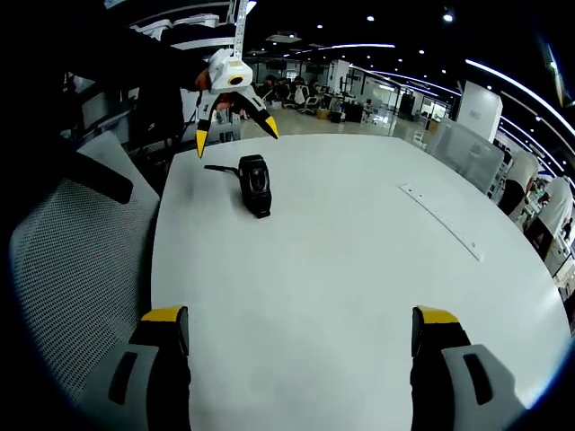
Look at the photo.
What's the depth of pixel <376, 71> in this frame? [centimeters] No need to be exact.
459 cm

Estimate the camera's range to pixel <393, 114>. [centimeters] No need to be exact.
465 cm

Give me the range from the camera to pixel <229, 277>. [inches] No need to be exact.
9 in

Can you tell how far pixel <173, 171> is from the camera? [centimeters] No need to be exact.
44 cm

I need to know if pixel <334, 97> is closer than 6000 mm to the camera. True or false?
True

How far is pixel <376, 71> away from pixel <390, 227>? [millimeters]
7170 mm

